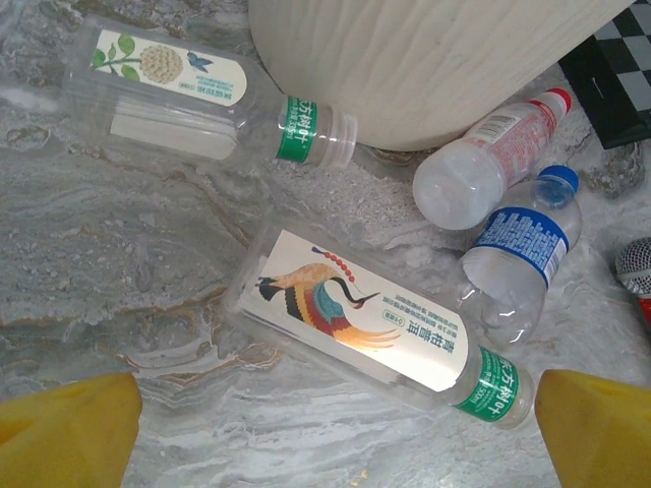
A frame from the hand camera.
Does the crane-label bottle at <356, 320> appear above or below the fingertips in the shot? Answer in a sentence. In the shot, the crane-label bottle at <356, 320> is above the fingertips.
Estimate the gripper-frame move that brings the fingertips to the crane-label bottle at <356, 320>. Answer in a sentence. Move 1.0 cm to the right, 4.7 cm down and 9.3 cm forward.
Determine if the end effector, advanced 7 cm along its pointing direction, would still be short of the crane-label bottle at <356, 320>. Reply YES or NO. YES
